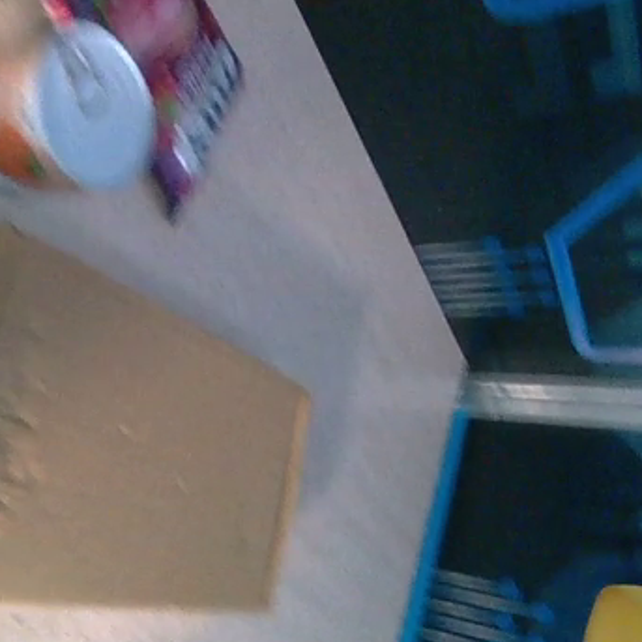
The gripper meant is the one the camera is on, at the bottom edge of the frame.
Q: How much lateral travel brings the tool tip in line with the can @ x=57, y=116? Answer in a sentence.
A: For the fingers to line up with the can @ x=57, y=116, the hand should shift 3.0 in to the left.
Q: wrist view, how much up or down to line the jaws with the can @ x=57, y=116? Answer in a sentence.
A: The up/down offset of the can @ x=57, y=116 from the tool axis, in the gripper frame, is 0.8 in up.
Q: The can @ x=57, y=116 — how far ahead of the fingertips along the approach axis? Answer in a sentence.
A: In the pointing direction, the distance still to close between the jaws and the can @ x=57, y=116 is 10.6 in.
